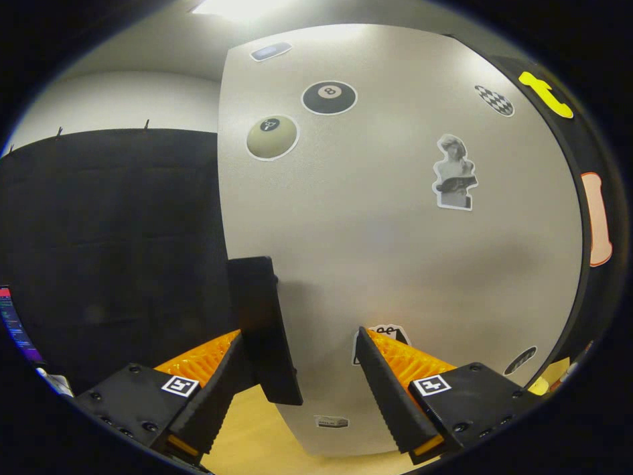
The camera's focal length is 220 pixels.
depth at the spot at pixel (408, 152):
12.9 cm.
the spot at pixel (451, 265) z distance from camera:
12.1 cm.
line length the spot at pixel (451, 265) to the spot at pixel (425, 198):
5.2 cm.
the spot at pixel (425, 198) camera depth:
12.6 cm.
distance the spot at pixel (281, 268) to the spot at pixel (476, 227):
14.1 cm.
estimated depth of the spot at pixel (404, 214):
13.1 cm.
